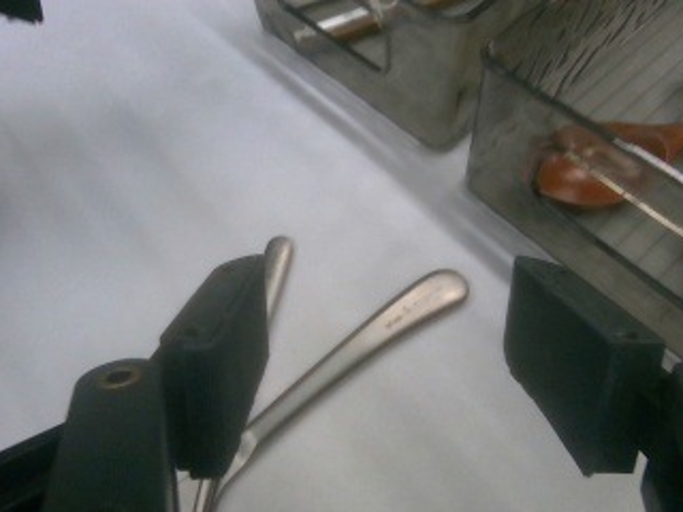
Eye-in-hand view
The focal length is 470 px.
Compute the depth of point (344,210) in camera coordinates. In centimetres, please. Round it.
22 cm
Range to point (60,131), in centimetres? Round it.
27 cm
What's the camera depth reading for point (666,137), in centimetres? Round it.
20 cm
